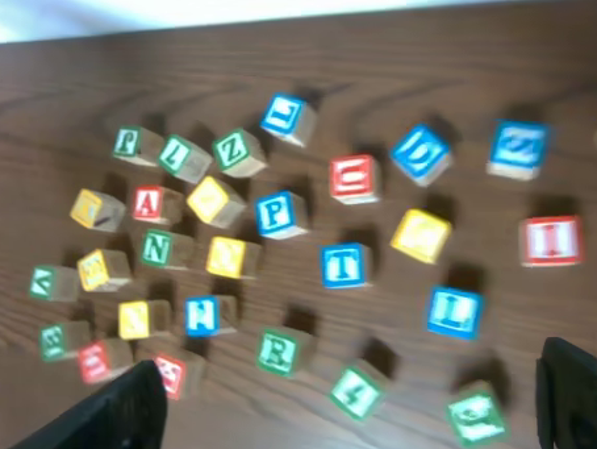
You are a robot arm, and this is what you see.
> If we moved the yellow block at x=424, y=231 instead of the camera, which way sideways would it need to go to be horizontally centred in the photo?
Left.
> Using the green-framed cube at x=239, y=153 as the anchor, say whether the green-edged cube at x=472, y=411 is right or left of it in the image.
Right.
> For moving the yellow block at x=424, y=231 to the green-edged cube at x=472, y=411, state the direction in the image: up or down.
Down.
> Is the yellow block at x=424, y=231 narrow enough to grasp if the fingers open to 5.6 cm?
Yes.
> Starting from the yellow block at x=424, y=231, which way in the image do you go to reach the green-framed cube at x=239, y=153: up or down?
Up.
